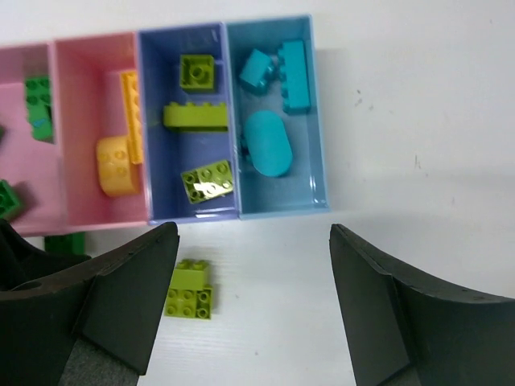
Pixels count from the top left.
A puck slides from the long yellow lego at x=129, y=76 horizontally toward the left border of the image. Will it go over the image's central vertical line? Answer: No
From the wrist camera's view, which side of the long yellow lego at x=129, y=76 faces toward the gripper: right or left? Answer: Right
